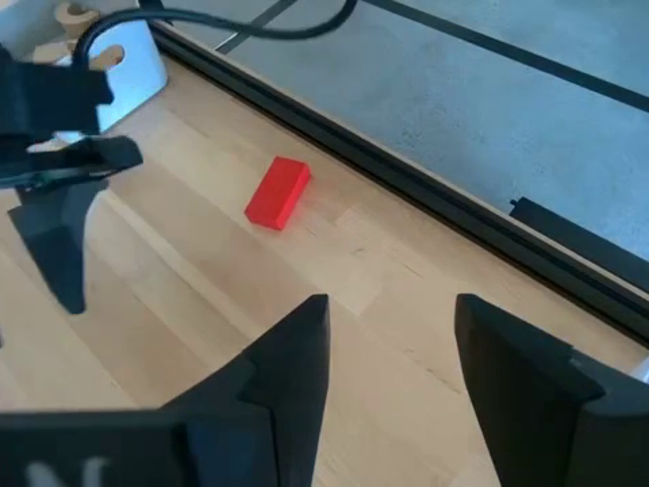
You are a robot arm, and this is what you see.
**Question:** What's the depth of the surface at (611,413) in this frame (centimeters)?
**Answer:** Roughly 5.3 centimeters from the viewpoint.

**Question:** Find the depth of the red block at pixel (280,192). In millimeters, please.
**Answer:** 364 millimeters or so.

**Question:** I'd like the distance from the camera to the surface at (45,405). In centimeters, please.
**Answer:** The depth is 32.0 centimeters.

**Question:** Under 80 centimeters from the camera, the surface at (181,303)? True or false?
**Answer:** true

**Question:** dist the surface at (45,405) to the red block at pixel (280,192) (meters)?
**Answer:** Looks like 0.225 meters.

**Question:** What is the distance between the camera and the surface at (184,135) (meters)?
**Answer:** Approximately 0.433 meters.

